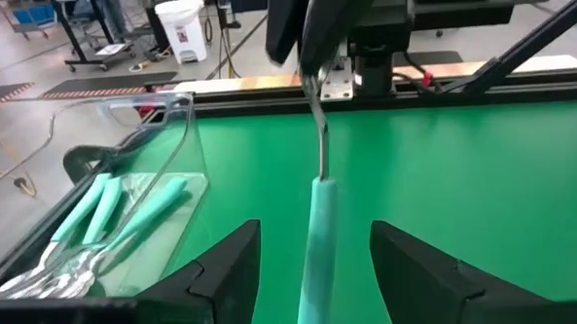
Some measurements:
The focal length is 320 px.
TCP delta to the teal-handled spoon at [316, 242] - 0.0in left, 0.0in down and 0.2in back
